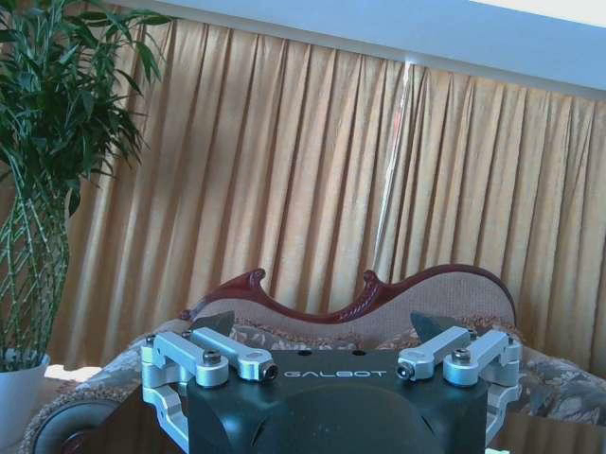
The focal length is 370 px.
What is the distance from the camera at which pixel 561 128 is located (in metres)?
2.586

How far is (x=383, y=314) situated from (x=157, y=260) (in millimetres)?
1426

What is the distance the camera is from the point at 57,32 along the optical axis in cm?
169.6

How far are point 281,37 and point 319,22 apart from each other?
1.433 feet

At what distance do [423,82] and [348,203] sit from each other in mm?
981

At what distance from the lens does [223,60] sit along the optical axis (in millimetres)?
2397

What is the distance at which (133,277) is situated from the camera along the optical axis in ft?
7.624

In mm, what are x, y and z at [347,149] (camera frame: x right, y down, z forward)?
(279, -538, 2442)

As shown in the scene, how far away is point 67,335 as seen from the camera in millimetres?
2271

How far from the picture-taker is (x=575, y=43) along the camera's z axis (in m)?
1.864

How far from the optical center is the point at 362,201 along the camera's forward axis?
95.53 inches

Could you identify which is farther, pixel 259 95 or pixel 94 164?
pixel 259 95

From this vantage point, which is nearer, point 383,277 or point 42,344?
point 42,344

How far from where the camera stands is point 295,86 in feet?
7.973

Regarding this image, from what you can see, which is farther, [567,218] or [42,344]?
[567,218]

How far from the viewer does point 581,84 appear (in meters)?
2.281

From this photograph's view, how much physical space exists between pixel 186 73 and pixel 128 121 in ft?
2.378

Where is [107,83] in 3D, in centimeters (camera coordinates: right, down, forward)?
(-94.9, -71.6, 178.5)

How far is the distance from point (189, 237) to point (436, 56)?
6.412 ft

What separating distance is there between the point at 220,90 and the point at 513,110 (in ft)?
6.558

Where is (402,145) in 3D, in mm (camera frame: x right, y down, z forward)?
(655, -578, 2475)
